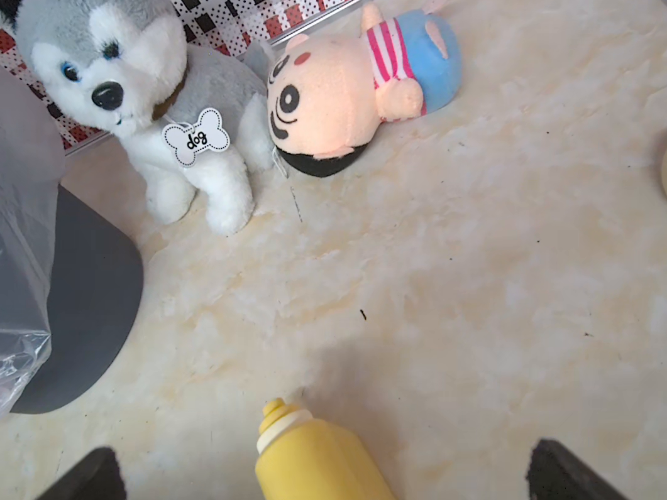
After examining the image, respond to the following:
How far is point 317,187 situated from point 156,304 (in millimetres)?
194

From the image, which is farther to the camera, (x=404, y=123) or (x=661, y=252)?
(x=404, y=123)

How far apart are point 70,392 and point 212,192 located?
0.725 feet

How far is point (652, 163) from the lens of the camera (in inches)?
12.07

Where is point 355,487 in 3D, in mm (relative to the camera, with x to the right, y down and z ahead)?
(11, 114, 221)

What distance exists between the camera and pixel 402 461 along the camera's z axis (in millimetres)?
281

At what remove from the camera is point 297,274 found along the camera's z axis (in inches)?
14.64

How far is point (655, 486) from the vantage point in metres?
0.236

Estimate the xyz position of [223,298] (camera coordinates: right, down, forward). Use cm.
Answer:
(-10.3, 4.1, 39.0)

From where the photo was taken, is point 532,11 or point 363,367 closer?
point 363,367

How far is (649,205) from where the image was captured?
29.6 centimetres

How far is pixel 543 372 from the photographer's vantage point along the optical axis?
0.276m

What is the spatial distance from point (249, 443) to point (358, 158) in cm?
24.9

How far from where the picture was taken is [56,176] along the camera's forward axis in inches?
13.04

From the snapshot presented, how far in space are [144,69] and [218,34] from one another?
296 millimetres

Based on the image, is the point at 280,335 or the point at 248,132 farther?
the point at 248,132

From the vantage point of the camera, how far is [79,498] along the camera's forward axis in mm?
80
